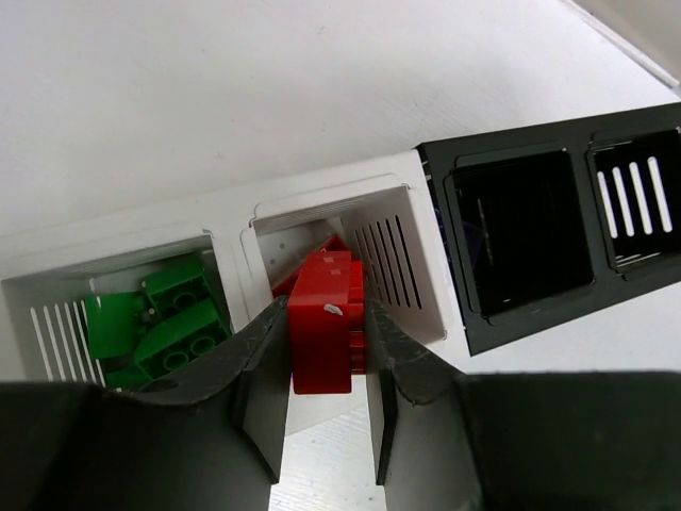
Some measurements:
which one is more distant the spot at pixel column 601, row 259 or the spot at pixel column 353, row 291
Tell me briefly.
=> Looks like the spot at pixel column 601, row 259.
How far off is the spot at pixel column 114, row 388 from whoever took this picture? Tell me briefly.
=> I'd estimate 23.0 cm.
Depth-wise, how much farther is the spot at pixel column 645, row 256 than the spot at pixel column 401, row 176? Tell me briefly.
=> It's 7.5 cm farther away.
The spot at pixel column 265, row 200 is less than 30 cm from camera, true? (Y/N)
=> Y
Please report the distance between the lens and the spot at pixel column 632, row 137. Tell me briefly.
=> 25.0 cm, roughly.
